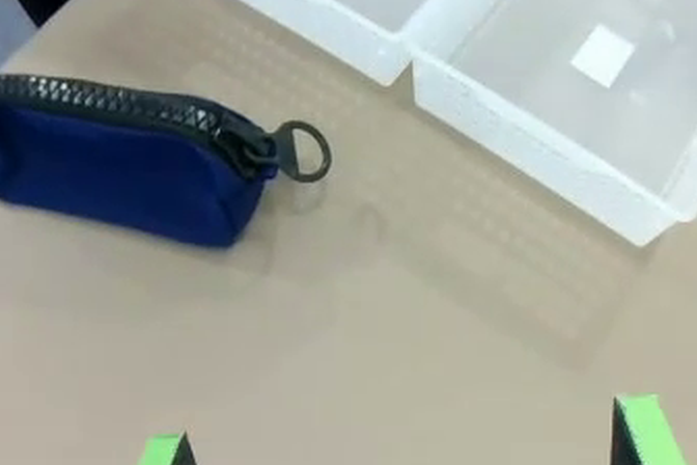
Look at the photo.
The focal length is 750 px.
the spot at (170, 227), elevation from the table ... 1.9 cm
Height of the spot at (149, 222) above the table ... 1.9 cm
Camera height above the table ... 46.2 cm
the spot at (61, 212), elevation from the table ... 0.0 cm
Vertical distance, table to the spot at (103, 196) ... 2.3 cm
